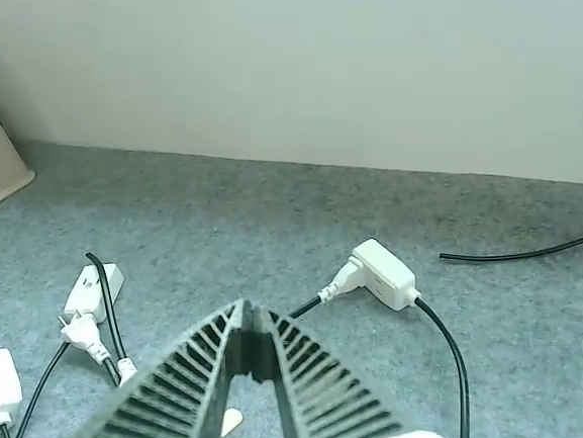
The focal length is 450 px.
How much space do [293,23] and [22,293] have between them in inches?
14.07

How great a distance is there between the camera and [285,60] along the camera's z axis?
1.527ft

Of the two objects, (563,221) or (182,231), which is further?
(182,231)

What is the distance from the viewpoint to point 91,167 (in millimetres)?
555

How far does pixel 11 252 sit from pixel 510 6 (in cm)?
51.2

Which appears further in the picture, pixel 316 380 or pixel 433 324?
pixel 433 324

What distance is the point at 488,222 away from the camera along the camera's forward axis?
41.7 centimetres

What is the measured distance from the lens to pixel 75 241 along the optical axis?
467 mm

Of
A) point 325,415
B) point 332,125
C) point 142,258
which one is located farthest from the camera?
point 332,125

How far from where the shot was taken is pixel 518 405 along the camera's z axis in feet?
0.981

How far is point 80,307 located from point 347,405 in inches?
13.10

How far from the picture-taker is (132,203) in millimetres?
497

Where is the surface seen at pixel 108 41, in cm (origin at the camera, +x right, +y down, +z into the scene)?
(-20.7, -20.0, 52.2)

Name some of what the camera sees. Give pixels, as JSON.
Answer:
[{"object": "white outlet socket", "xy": [384, 275]}]

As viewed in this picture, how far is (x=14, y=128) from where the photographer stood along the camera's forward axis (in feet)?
2.263

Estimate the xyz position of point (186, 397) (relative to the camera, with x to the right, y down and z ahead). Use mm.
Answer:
(-20, 34, 88)

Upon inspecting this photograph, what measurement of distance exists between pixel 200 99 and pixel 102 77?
13.1cm

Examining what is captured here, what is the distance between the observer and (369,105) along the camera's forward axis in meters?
0.469
